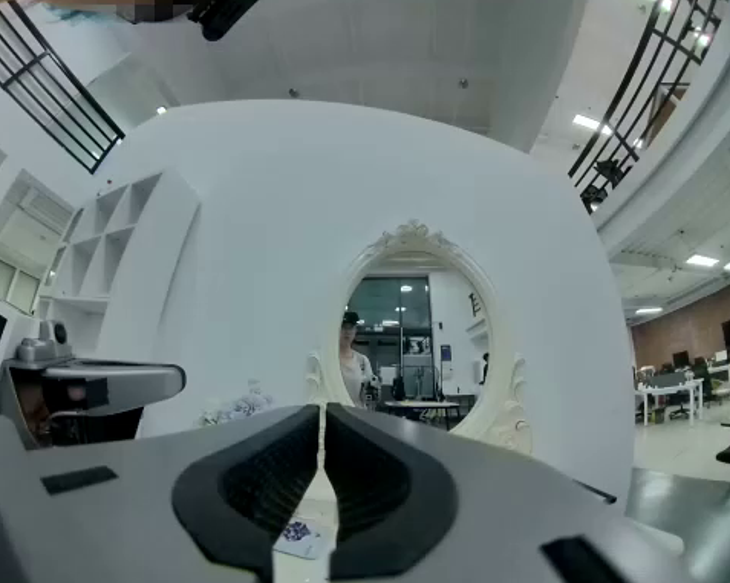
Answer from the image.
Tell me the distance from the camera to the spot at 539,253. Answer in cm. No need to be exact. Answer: 67 centimetres
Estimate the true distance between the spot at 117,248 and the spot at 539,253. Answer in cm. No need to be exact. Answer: 157 centimetres
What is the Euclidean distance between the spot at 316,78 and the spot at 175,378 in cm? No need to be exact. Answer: 429 centimetres
